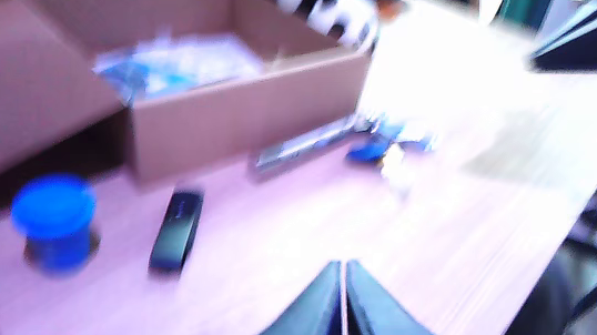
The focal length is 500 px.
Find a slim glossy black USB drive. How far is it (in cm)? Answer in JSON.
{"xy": [176, 230], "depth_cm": 28.3}
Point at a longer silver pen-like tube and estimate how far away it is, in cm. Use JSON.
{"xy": [307, 142], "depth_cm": 37.5}
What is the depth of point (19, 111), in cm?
25.2
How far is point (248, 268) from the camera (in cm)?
28.3
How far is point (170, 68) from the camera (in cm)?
45.1
